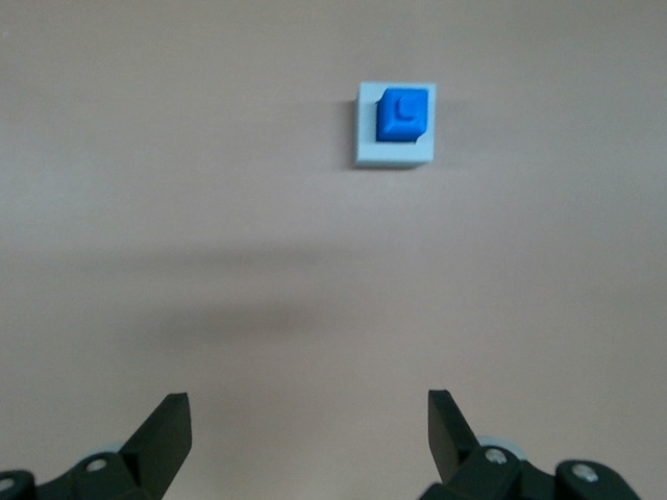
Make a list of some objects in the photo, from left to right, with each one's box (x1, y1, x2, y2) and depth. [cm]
1. light blue square block: [355, 82, 437, 169], 48.4 cm
2. blue block: [376, 88, 428, 143], 42.4 cm

